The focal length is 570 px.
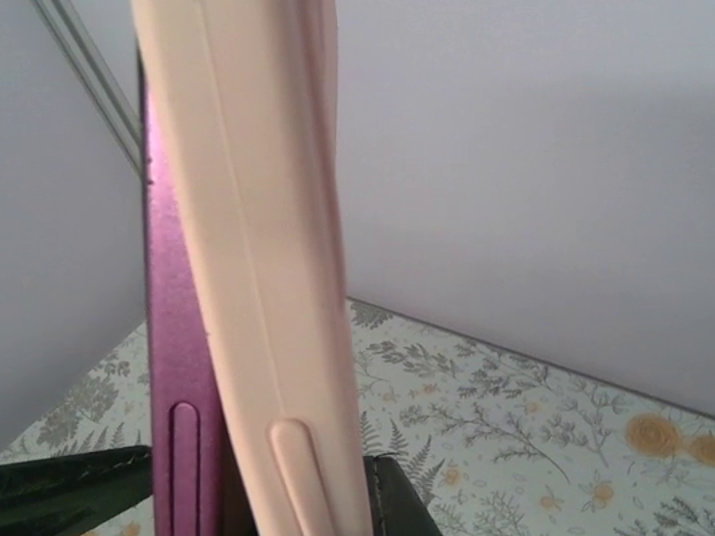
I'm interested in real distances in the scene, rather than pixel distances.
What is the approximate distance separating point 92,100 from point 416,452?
0.573 meters

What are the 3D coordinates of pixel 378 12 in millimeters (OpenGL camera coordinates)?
(14, 178, -406)

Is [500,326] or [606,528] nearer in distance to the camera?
[606,528]

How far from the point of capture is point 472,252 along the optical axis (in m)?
0.512

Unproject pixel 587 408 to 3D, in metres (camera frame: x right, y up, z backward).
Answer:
(0.198, -0.121, -0.496)

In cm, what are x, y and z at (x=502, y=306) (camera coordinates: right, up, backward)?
(13.4, -3.6, -53.7)

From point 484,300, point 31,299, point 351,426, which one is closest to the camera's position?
point 351,426

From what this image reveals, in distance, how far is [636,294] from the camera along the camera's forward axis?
16.99 inches

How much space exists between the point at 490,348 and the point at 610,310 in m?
0.140

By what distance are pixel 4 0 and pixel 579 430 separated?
0.725 m

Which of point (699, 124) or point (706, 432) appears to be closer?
point (699, 124)

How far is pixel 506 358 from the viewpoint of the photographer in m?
0.560

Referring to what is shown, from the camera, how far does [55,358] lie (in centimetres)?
74.0

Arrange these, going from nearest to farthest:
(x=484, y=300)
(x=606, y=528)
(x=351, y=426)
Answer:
(x=351, y=426) < (x=606, y=528) < (x=484, y=300)

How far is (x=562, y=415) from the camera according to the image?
49.8 centimetres

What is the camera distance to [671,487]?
429 mm

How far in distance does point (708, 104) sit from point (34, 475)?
0.351 m

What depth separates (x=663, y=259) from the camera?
398 millimetres

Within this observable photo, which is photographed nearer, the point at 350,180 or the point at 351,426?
the point at 351,426

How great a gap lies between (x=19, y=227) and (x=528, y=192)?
1.924 ft

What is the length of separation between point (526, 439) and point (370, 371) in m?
0.172

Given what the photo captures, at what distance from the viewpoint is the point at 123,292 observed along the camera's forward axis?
79.9 cm

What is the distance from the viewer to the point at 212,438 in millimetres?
56
